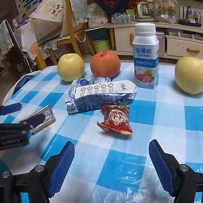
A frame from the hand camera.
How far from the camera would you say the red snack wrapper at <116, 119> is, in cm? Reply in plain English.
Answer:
Around 18.7 cm.
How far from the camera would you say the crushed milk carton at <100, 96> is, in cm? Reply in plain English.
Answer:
Around 22.6 cm.
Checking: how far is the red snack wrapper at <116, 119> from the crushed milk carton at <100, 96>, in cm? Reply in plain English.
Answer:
About 6.1 cm apart.
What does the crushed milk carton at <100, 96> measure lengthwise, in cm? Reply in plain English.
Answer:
Maybe 13.8 cm.
